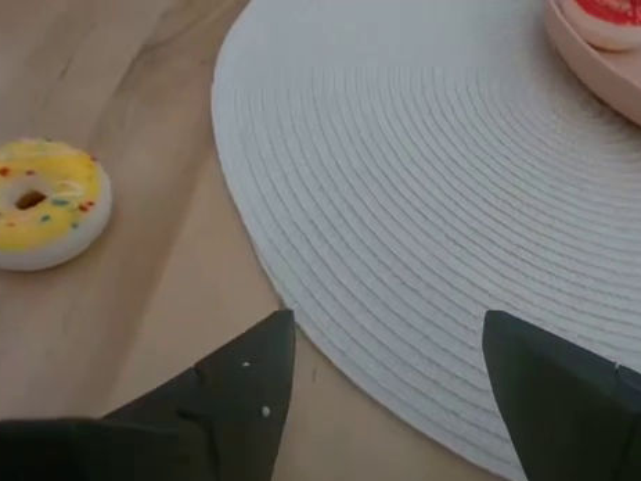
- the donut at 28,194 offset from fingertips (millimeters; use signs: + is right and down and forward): -118, -22, 49
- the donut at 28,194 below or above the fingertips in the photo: above
